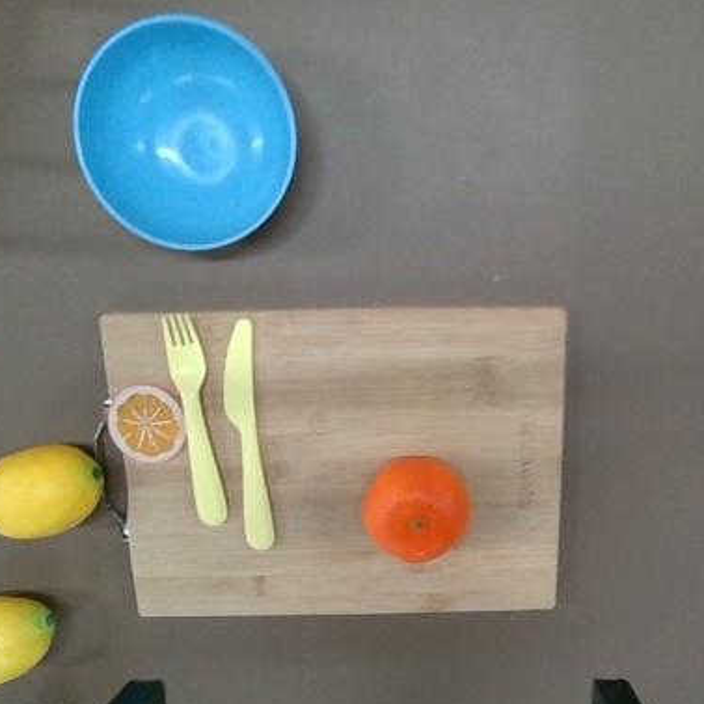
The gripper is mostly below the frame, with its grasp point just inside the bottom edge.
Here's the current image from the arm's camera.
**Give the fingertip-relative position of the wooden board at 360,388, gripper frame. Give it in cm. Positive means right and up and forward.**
(-3.8, 5.6, 36.4)

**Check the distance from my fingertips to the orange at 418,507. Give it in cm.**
32.3

